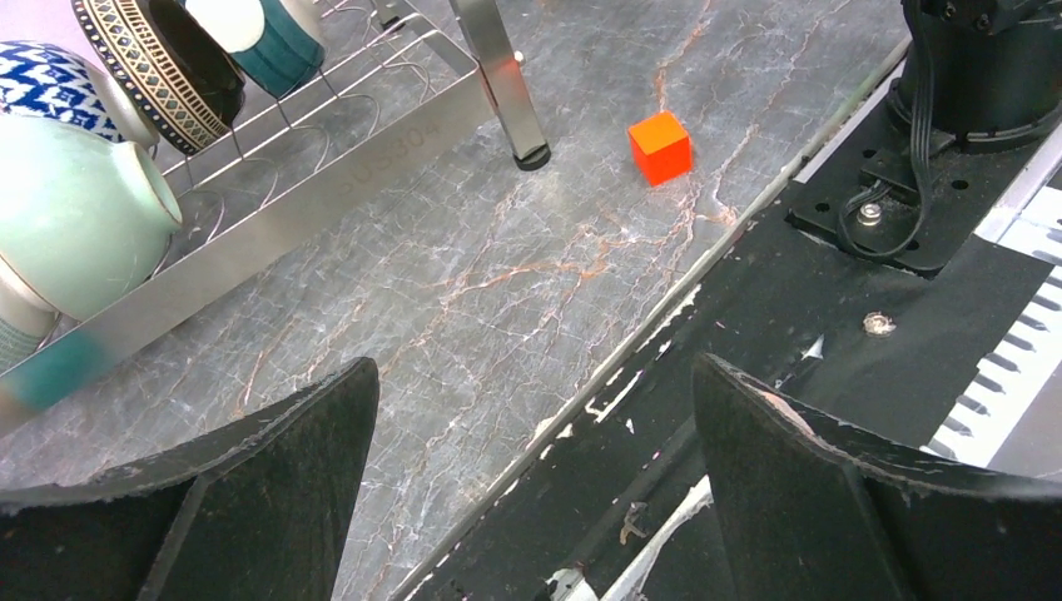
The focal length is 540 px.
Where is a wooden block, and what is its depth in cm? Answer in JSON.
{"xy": [661, 147], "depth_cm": 28.4}
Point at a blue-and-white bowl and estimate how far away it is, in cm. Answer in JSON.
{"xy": [56, 88], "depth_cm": 33.0}
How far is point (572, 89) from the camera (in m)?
0.370
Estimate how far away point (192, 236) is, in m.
0.410
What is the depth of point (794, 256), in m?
0.253
